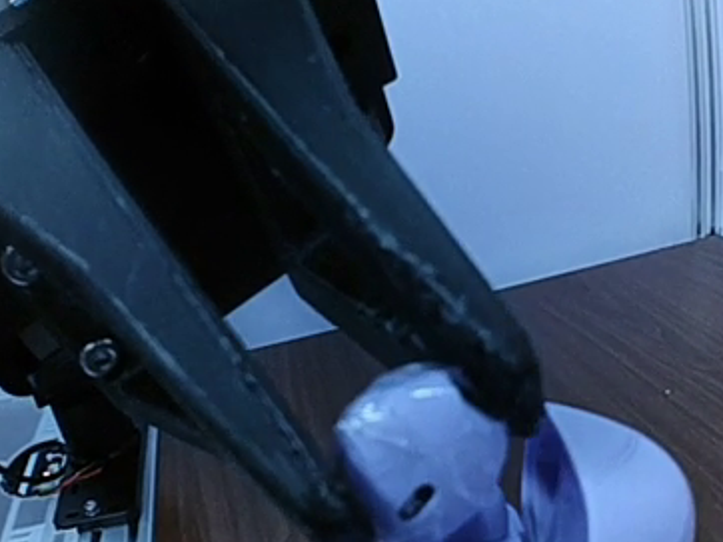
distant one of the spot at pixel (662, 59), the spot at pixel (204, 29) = The spot at pixel (662, 59)
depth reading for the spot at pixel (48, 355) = 120 mm
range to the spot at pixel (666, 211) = 846 mm
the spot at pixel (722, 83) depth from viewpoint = 771 mm
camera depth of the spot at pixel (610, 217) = 827 mm
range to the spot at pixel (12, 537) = 449 mm
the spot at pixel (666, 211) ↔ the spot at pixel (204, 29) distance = 882 mm
